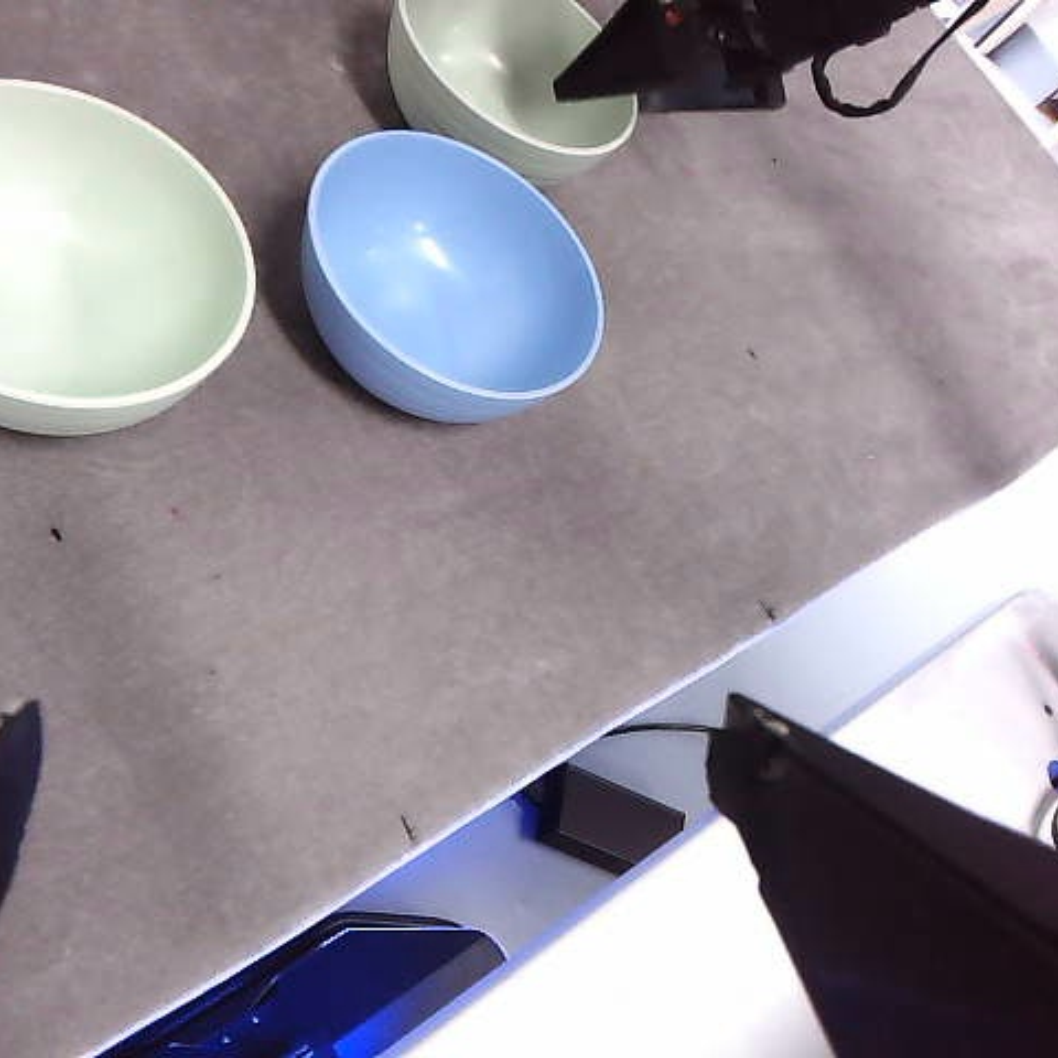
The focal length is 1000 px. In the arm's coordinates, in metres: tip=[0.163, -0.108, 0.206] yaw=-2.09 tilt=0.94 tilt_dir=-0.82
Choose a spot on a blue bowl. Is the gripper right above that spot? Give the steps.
Blue bowl: pixel (450, 285)
Going straight down, the gripper lands at: (124, 949)
Gap right in the picture ≈ 0.115 m
Gap up in the picture ≈ 0.298 m
Picture right, in the arm's axes = (cos(yaw), sin(yaw)) = (cos(-2.09), sin(-2.09)) = (-0.496, -0.868)
Picture up, in the arm's axes = (-sin(yaw), cos(yaw)) = (0.868, -0.496)
Move = gap right * picture right + gap up * picture up = 0.115 * (-0.496, -0.868) + 0.298 * (0.868, -0.496) = (0.202, -0.248) m
Target = tip + move = (0.163, -0.108) + (0.202, -0.248) = (0.365, -0.356) m
Distance to move = sqrt(0.202^2 + (-0.248)^2) = 0.320 m
Lined up (within 0.02 m)? 0.320 >= 0.02, so no
